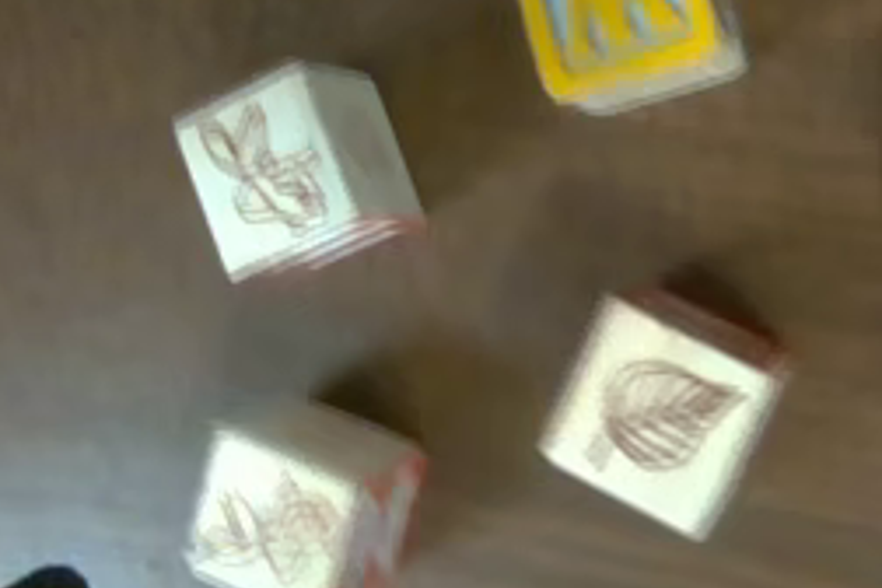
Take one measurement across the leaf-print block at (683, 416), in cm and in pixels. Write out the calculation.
True span ≈ 3.2 cm
Edges: (576, 366), (750, 448)
Span in pixels = √((750 − 576)² + (448 − 366)²) = 192 px
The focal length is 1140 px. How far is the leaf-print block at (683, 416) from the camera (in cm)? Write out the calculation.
Depth = focal length × true span / span in pixels = 1140 × 3.2 / 192 = 19.0 cm
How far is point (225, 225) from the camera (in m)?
0.210
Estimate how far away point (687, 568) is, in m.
0.218
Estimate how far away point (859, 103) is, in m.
0.208
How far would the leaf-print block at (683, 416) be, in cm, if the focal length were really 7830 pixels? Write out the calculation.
Depth = focal length × true span / span in pixels = 7830 × 3.2 / 192 = 130.5 cm
